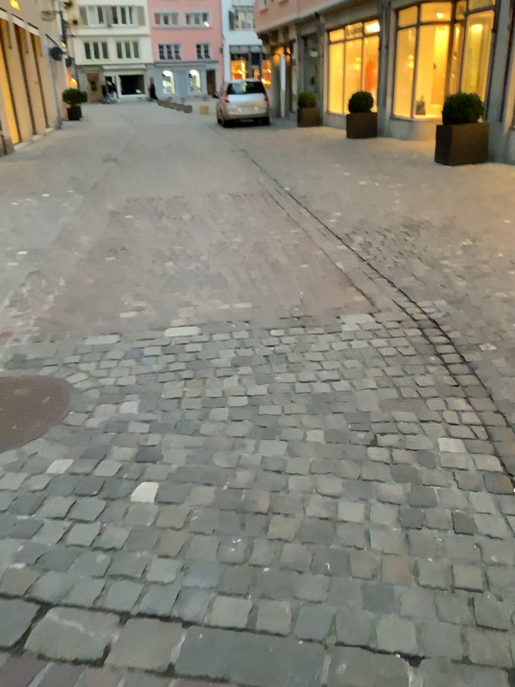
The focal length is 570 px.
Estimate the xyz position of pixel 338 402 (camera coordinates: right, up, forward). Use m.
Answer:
(0.37, -0.30, 2.60)

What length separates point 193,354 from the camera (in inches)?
123

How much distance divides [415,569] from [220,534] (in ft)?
1.98

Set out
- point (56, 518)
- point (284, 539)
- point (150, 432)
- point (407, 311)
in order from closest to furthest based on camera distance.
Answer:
point (284, 539)
point (56, 518)
point (150, 432)
point (407, 311)

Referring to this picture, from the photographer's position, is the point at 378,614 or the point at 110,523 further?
the point at 110,523

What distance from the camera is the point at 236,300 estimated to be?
394 centimetres

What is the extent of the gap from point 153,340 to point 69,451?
112 centimetres

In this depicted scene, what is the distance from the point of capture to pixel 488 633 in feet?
4.80

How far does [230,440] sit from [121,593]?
0.83 meters

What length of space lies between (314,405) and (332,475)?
1.71ft

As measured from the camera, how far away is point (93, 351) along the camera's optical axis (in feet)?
10.6

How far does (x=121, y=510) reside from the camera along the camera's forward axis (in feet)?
6.37

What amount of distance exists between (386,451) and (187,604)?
1.00 m

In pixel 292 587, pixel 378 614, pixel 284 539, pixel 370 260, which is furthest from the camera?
pixel 370 260

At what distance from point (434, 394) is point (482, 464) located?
0.56 metres

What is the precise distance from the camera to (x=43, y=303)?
4.12m

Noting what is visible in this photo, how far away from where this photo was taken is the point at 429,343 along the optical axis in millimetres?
3182

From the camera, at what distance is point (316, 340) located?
3.24m

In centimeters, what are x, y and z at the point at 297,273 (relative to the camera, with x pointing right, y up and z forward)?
(32, 49, 445)

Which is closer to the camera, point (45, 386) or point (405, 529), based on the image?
point (405, 529)

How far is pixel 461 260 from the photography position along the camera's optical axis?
14.8ft

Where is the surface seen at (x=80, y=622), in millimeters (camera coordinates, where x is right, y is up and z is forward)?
(-469, -763, 1518)
